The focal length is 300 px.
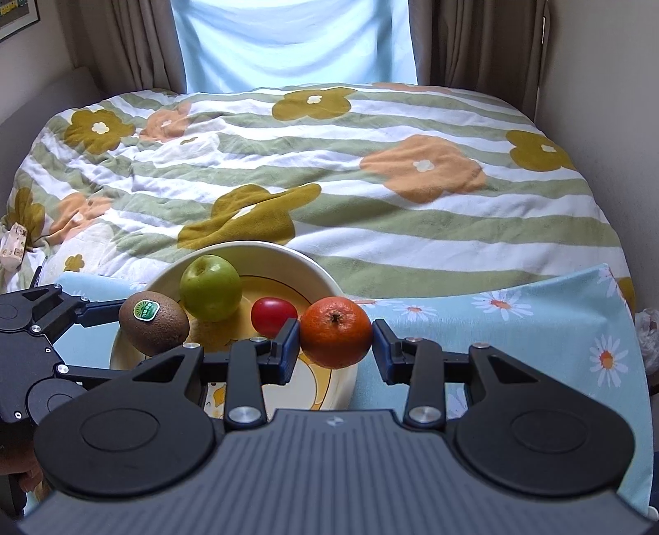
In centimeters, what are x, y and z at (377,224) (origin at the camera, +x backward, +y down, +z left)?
(-56.0, -5.1, -8.2)

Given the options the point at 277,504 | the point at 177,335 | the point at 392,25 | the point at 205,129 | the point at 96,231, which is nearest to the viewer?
the point at 277,504

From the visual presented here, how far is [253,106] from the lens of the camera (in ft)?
3.047

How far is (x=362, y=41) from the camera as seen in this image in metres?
1.129

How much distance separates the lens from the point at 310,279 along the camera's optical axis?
0.240m

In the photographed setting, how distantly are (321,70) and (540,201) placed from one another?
3.676 ft

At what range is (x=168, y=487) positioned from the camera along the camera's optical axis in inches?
1.32

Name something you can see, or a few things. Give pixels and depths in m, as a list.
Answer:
- orange tangerine (336,331): 0.127 m
- kiwi (153,323): 0.185 m
- light blue daisy cloth (515,313): 0.236 m
- striped flowered blanket (371,173): 0.659 m
- apple (211,287): 0.216 m

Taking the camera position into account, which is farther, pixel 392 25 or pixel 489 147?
pixel 392 25

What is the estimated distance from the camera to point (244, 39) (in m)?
1.138

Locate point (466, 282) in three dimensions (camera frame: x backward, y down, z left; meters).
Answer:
(-0.459, 0.047, -0.213)

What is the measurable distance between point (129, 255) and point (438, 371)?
68.3cm

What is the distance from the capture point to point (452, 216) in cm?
55.9

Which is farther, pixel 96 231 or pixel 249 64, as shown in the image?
pixel 249 64

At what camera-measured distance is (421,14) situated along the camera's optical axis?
0.895 metres

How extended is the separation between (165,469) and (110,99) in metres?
1.553

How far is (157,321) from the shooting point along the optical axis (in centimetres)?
18.7

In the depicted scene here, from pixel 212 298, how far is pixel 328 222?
367 millimetres
